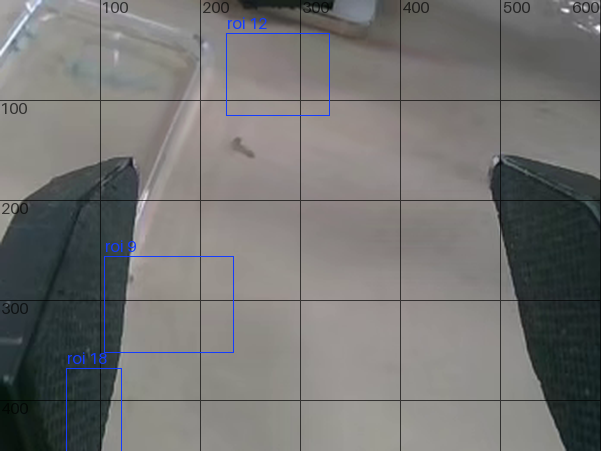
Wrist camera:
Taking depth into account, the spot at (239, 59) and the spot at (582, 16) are 15.3 centimeters apart.
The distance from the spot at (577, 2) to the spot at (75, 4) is 20.4 centimeters.
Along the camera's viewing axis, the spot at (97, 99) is 18.6 centimeters out.
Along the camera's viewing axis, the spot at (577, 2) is 28.3 centimeters out.
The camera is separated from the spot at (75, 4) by 20.6 centimeters.
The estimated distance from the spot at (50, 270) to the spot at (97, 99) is 12.9 centimeters.
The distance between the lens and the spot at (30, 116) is 17.6 centimeters.
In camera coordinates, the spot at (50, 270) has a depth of 6.7 centimeters.
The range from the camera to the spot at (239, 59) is 21.1 centimeters.
